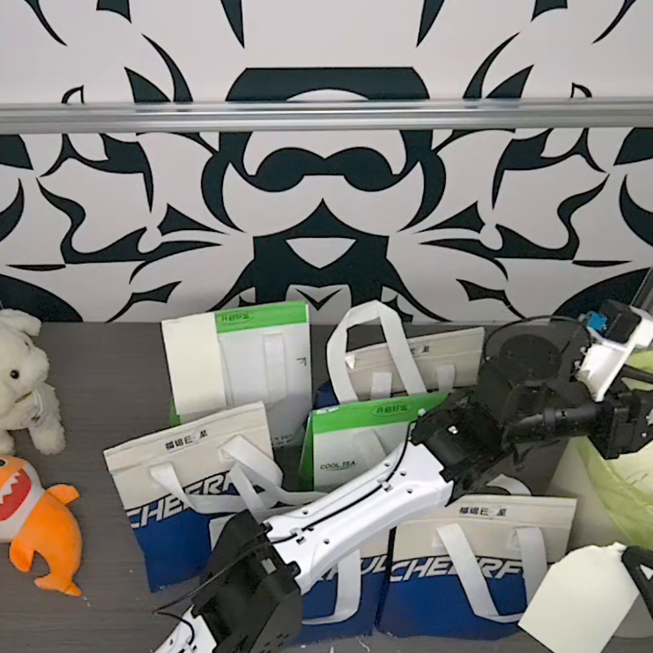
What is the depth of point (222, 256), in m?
1.174
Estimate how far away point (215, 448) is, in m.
0.810
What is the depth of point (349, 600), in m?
0.743
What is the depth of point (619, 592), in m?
0.570
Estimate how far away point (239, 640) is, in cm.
59.6
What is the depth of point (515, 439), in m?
0.677
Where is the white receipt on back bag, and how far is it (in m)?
(192, 344), 0.901 m
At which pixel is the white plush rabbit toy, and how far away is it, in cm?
(3, 368), 92.5 cm
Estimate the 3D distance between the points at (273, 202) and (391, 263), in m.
0.243
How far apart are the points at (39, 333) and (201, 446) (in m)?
0.389
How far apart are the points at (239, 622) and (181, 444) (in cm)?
24.6
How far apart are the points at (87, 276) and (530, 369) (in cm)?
85.4
